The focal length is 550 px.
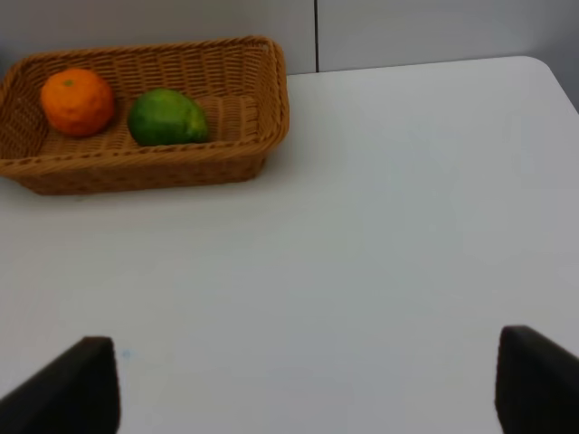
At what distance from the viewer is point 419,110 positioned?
0.64 metres

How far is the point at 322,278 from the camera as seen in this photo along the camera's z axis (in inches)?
18.81

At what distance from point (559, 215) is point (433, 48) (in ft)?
0.93

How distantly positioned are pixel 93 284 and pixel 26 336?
0.216 feet

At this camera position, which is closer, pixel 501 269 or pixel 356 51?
pixel 501 269

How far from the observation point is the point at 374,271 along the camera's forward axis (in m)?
0.48

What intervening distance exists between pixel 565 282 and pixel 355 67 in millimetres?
375

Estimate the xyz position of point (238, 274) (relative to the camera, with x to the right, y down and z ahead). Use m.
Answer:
(-0.047, 0.050, 0.486)

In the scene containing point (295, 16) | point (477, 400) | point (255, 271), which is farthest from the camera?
point (295, 16)

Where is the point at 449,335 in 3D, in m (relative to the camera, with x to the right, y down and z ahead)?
(0.123, 0.092, 0.434)

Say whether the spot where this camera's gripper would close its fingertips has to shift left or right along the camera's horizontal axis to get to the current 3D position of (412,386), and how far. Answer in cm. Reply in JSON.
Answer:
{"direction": "right", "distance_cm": 8.6}

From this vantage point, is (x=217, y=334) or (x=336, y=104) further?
(x=336, y=104)

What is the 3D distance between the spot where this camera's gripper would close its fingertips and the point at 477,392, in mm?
325

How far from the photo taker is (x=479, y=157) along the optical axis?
0.58 metres

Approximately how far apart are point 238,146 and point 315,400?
236 mm

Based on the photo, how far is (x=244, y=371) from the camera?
421 millimetres

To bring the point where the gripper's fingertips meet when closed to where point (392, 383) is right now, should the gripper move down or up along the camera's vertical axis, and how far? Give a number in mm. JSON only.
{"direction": "down", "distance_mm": 92}

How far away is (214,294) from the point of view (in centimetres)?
47.1

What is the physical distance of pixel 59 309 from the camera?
0.47 meters

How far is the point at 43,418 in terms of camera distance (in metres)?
0.09

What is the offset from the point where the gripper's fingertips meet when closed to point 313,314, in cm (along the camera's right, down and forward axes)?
(1.6, 4.9, 33.3)

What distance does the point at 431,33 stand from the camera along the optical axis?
0.68 m

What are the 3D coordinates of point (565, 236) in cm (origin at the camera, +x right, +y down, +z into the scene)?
(24.6, 1.7, 50.0)

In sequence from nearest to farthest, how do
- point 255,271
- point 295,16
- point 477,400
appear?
point 477,400, point 255,271, point 295,16

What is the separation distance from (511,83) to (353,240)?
0.32 metres

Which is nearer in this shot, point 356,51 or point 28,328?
point 28,328

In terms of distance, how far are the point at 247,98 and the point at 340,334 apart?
1.129ft
